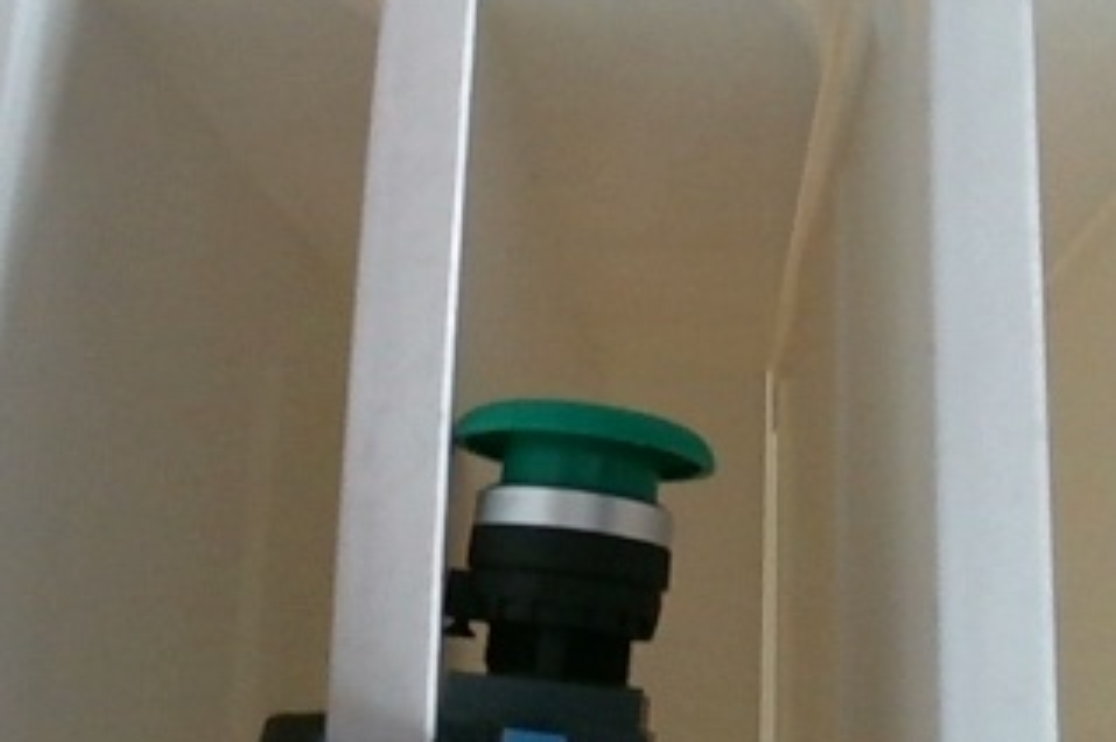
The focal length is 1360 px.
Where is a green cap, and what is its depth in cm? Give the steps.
Position in the image: (561, 446)
Edge pixels: (579, 486), (589, 403)
Size in pixels = sqrt((589 - 579)**2 + (486 - 403)**2) = 84 px
Physical size ~ 1.2 cm
Depth = focal length * physical size / size in pixels = 1360 * 1.2 / 84 = 19.4 cm
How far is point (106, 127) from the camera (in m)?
0.216
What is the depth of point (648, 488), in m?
0.198
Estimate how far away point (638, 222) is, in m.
0.286
